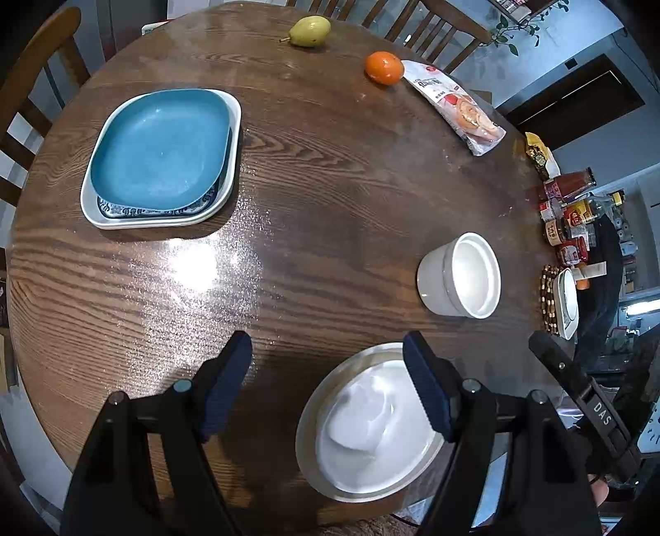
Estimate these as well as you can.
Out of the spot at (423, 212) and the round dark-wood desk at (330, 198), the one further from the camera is the spot at (423, 212).
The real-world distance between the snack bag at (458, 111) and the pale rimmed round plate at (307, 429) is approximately 46.0 centimetres.
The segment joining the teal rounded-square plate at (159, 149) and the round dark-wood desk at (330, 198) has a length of 17.4 centimetres.
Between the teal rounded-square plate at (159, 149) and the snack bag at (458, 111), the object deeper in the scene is the snack bag.
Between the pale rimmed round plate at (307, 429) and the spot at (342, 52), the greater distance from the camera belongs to the spot at (342, 52).
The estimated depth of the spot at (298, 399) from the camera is 19.4 centimetres.
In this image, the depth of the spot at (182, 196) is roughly 16.8 centimetres.
